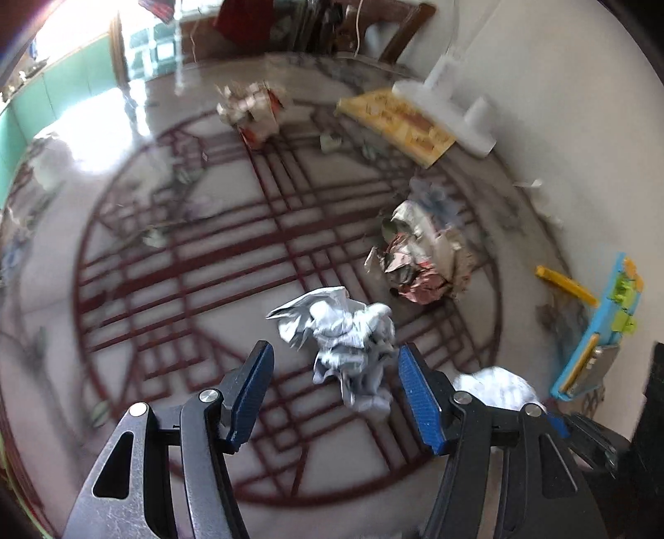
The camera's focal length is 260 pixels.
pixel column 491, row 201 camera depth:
0.303 meters
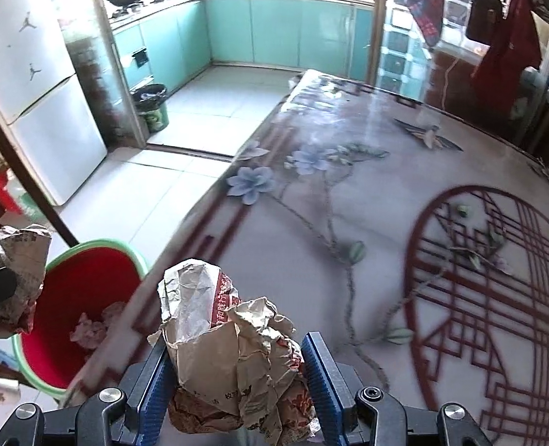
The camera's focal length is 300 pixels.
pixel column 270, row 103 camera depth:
2.009 meters
